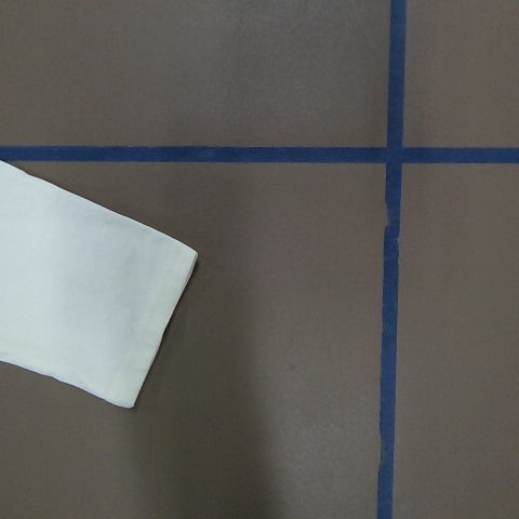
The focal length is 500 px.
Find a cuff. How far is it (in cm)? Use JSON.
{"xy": [151, 344], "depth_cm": 33.2}
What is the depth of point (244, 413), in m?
0.338
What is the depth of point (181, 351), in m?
0.338
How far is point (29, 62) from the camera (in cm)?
32.8
